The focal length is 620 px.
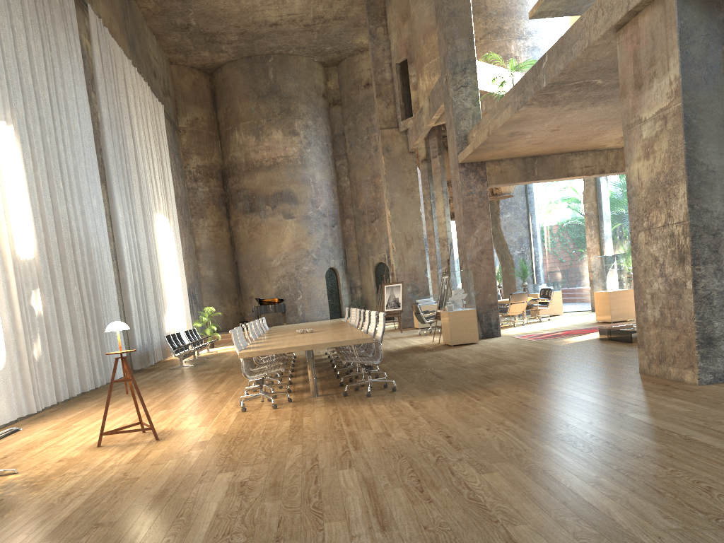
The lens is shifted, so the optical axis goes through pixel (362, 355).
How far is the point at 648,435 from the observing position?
4.61 metres

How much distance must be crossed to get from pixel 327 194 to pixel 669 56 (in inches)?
870

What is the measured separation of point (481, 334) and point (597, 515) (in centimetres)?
1078

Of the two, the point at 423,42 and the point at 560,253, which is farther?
the point at 560,253

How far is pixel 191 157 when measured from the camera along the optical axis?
2618cm

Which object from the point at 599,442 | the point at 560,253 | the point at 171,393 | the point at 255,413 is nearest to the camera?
the point at 599,442

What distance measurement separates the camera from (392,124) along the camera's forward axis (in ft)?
66.2

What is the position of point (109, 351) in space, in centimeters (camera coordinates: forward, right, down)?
(1298, -527, -8)

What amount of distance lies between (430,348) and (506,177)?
4.19 m

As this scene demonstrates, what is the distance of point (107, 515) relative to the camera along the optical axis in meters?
4.17

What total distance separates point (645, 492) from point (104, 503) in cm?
357

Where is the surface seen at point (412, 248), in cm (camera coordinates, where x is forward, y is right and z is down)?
(2049, 167, -353)

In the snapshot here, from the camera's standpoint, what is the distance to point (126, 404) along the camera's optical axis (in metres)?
9.66

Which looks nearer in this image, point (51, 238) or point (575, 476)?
point (575, 476)

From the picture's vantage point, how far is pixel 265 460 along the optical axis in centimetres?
516

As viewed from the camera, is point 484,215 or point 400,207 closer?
point 484,215

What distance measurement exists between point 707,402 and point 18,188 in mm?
9776

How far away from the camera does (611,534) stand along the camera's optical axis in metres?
2.98

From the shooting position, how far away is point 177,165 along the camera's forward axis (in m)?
24.4

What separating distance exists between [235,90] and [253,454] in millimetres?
24313

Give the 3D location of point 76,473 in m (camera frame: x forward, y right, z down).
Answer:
(5.47, -2.52, 1.04)

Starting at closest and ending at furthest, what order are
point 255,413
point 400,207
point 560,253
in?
point 255,413, point 400,207, point 560,253

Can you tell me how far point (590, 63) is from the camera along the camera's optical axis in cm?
789
